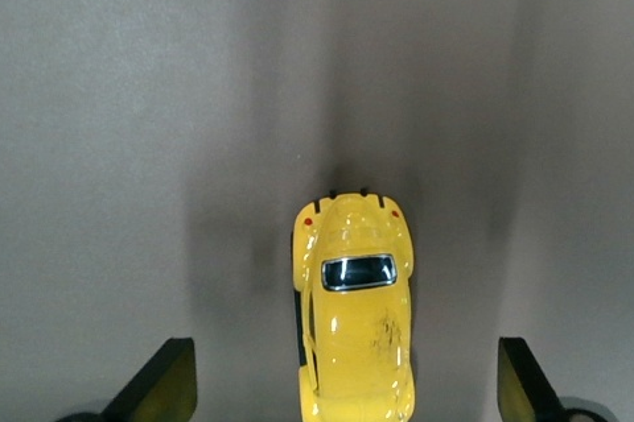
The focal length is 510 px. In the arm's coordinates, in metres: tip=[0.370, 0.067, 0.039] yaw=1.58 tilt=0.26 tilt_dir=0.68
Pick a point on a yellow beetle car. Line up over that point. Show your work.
Yellow beetle car: at (352, 241)
Going straight down, the gripper lands at: (342, 314)
Error right in the picture ≈ 0.005 m
Error up in the picture ≈ 0.024 m
Picture right, in the arm's axes = (cos(yaw), sin(yaw)) = (cos(1.58), sin(1.58)) = (-0.009, 1.000)
Picture up, in the arm's axes = (-sin(yaw), cos(yaw)) = (-1.000, -0.009)
Move = error right × picture right + error up × picture up = 0.005 × (-0.009, 1.000) + 0.024 × (-1.000, -0.009) = (-0.024, 0.005) m
Goal = tip + move = (0.370, 0.067) + (-0.024, 0.005) = (0.346, 0.072) m
Length of the move = √((-0.024)² + 0.005²) = 0.025 m
Already lined up (within 0.02 m)? 0.025 ≥ 0.02, so no
